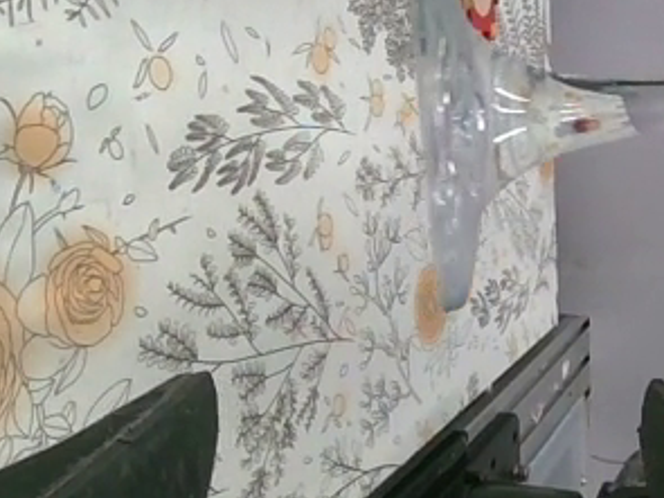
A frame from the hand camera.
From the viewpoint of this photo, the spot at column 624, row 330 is 67.1 centimetres away.
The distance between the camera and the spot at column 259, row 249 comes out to 29.2 centimetres.
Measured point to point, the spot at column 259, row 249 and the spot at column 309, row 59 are 7.4 centimetres apart.
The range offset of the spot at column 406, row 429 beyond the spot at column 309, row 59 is 7.6 centimetres.
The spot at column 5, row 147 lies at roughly 20.6 centimetres from the camera.
